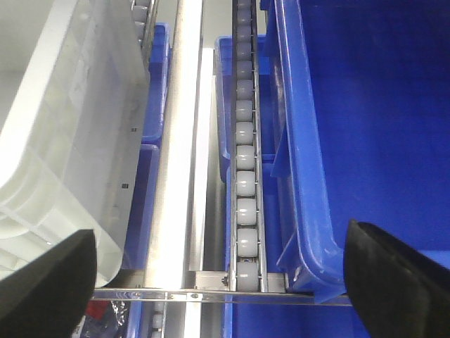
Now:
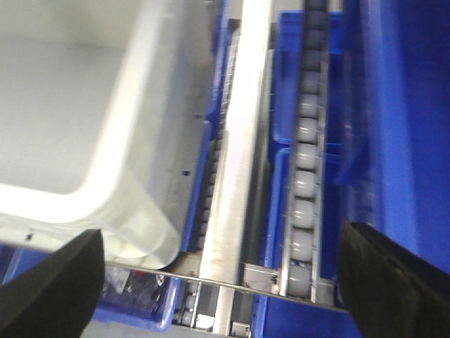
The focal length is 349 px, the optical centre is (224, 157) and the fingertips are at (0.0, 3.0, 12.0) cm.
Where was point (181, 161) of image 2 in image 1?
[118, 174]
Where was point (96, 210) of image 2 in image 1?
[0, 194]
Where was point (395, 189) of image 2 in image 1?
[305, 160]
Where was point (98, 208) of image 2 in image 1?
[1, 191]
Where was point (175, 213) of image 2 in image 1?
[116, 227]
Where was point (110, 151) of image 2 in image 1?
[14, 136]
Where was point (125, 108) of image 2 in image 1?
[31, 96]
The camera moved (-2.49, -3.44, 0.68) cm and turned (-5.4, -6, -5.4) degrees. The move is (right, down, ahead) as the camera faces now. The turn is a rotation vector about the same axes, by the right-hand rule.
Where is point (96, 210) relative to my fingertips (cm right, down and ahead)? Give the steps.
Match in image 1: (0, 194)
Lens distortion: small
Without the rotation = (0, 194) rotated by (5.4, 6, 5.4) degrees = (48, 142)
Disparity in y = 142 - 210 = -68 px
Pixels from centre = 142 - 157 = -15 px
Depth = (focal length × move down - pixels from centre × move ahead) / disparity = (349 × (-3.44) - (-15) × 0.68) / (-68) = (-1200.56 - (-10.2)) / (-68) = -1190.36 / (-68) = 17.5 cm
Right of the camera = (x - centre x) × depth / focal length = (96 - 224) × 17.5 / 349 = -6.4 cm
Down from the camera = (y - centre y) × depth / focal length = (210 - 157) × 17.5 / 349 = 2.7 cm
Offset = (right, down, depth) - fingertips = (-6.4, 2.7, 17.5) - (0.0, 3.0, 12.0) = (-6.4, -0.3, 5.5) cm
If I closed now, would that point be between the fingertips? no
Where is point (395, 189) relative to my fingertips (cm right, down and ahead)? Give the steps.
Match in image 1: (305, 160)
Lens distortion: small
Without the rotation = (305, 160) rotated by (5.4, 6, 5.4) degrees = (346, 136)
Disparity in y = 136 - 189 = -53 px
Pixels from centre = 136 - 157 = -21 px
Depth = (focal length × move down - pixels from centre × move ahead) / disparity = (349 × (-3.44) - (-21) × 0.68) / (-53) = (-1200.56 - (-14.28)) / (-53) = -1186.28 / (-53) = 22.4 cm
Right of the camera = (x - centre x) × depth / focal length = (395 - 224) × 22.4 / 349 = 11.0 cm
Down from the camera = (y - centre y) × depth / focal length = (189 - 157) × 22.4 / 349 = 2.1 cm
Offset = (right, down, depth) - fingertips = (11.0, 2.1, 22.4) - (0.0, 3.0, 12.0) = (11.0, -0.9, 10.4) cm
If I closed now, would that point be between the fingertips? no
